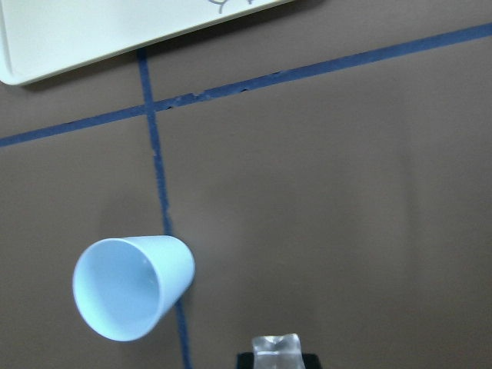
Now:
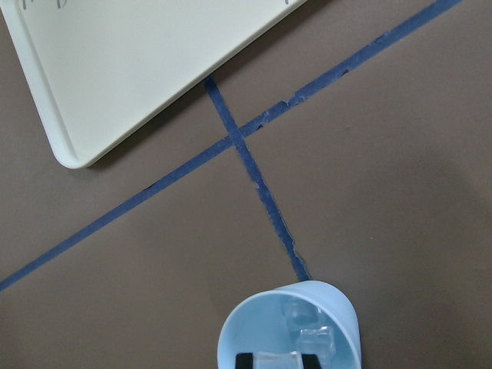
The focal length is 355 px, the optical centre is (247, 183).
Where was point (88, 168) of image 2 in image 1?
[20, 87]
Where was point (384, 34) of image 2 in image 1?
[281, 71]
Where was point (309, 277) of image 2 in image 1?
[171, 233]
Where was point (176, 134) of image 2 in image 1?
[102, 87]
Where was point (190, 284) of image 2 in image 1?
[82, 212]
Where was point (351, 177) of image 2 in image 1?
[223, 172]
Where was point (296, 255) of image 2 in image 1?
[167, 216]
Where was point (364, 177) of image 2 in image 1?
[231, 175]
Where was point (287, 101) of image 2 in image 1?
[196, 95]
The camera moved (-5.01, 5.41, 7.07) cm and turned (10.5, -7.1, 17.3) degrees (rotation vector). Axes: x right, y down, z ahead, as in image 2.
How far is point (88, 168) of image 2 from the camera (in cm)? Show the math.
Match in image 1: (20, 87)
Lens distortion: small
Corrected for the turn = (20, 87) rotated by (-10.5, 7.1, -17.3) degrees = (73, 216)
Parallax in y = 216 - 168 = 48 px
Pixels from centre = 216 - 183 = 33 px
Depth = (focal length · move down - pixels from centre · move ahead) / parallax = (355 · 5.41 - 33 · 7.07) / 48 = (1920.55 - 233.31) / 48 = 1687.24 / 48 = 35.2 cm
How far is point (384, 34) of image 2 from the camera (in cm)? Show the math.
Match in image 1: (281, 71)
Lens distortion: small
Corrected for the turn = (281, 71) rotated by (-10.5, 7.1, -17.3) degrees = (299, 126)
Parallax in y = 126 - 34 = 92 px
Pixels from centre = 126 - 183 = -57 px
Depth = (focal length · move down - pixels from centre · move ahead) / parallax = (355 · 5.41 - (-57) · 7.07) / 92 = (1920.55 - (-402.99)) / 92 = 2323.54 / 92 = 25.3 cm
